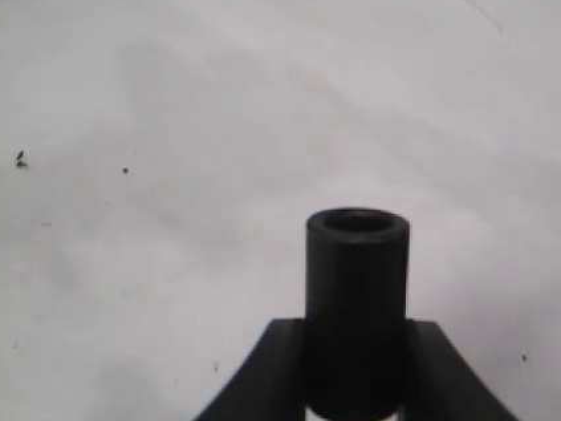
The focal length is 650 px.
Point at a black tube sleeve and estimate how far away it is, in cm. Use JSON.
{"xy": [357, 286], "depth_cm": 10.6}
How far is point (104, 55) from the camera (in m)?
0.366
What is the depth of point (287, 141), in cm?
37.4
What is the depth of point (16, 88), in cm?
31.7
